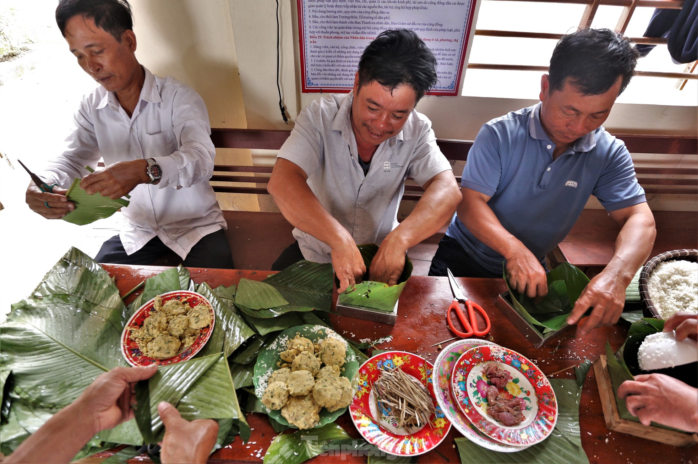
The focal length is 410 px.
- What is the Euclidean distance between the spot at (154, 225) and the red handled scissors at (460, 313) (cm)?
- 96.5cm
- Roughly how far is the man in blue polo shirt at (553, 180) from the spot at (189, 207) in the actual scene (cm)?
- 108.7cm
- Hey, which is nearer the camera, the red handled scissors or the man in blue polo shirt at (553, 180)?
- The red handled scissors
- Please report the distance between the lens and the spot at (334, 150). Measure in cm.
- 111.1cm
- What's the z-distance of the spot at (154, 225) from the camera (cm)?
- 129.4cm
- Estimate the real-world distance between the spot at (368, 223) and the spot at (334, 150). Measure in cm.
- 24.9cm
